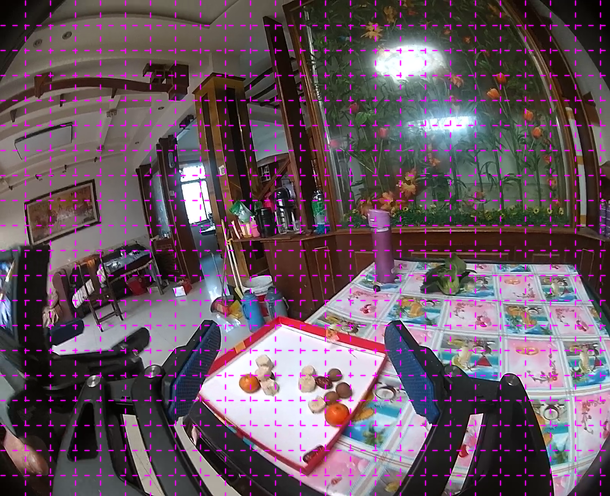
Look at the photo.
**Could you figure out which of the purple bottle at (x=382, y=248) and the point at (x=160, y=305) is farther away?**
The point at (x=160, y=305).

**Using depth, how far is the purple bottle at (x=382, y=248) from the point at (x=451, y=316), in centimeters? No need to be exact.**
29 cm.

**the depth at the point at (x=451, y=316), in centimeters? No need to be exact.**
44 cm.

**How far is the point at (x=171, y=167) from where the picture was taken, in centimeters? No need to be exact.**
313 cm.

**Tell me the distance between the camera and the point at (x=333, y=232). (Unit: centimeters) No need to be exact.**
168 cm.

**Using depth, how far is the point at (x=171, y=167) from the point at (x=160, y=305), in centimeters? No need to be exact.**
213 cm.

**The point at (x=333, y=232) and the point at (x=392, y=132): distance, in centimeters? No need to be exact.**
82 cm.

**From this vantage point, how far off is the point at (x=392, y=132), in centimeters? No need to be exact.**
127 cm.

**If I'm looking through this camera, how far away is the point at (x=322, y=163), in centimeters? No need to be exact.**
159 cm.

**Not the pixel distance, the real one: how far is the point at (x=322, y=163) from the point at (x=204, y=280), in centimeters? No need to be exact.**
283 cm.

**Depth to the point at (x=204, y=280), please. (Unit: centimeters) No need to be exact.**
358 cm.

